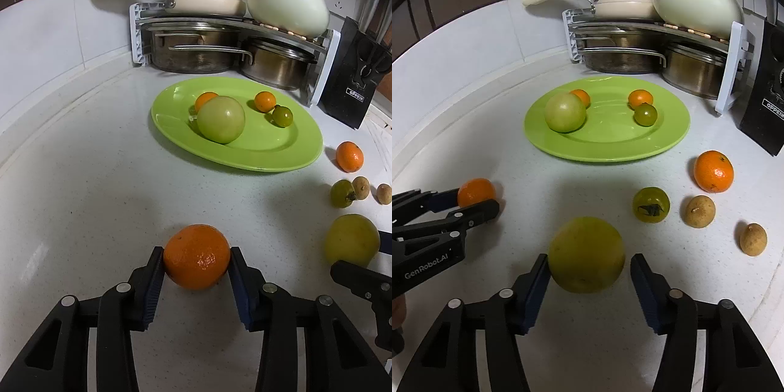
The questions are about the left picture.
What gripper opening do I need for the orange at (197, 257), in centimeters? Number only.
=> 3.6
